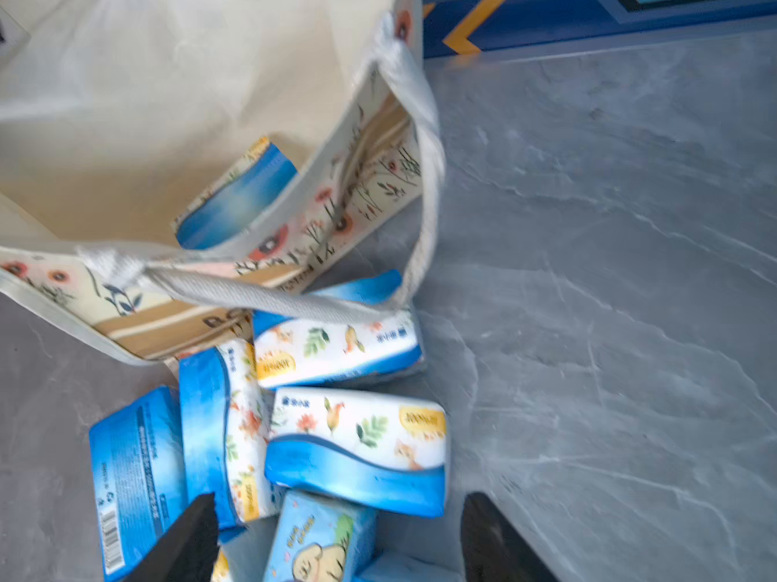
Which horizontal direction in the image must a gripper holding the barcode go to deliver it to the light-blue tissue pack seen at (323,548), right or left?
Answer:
right
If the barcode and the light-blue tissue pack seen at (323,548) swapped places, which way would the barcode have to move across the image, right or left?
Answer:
right
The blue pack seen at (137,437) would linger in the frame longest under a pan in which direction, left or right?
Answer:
left
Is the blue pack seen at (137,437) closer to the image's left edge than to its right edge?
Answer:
yes
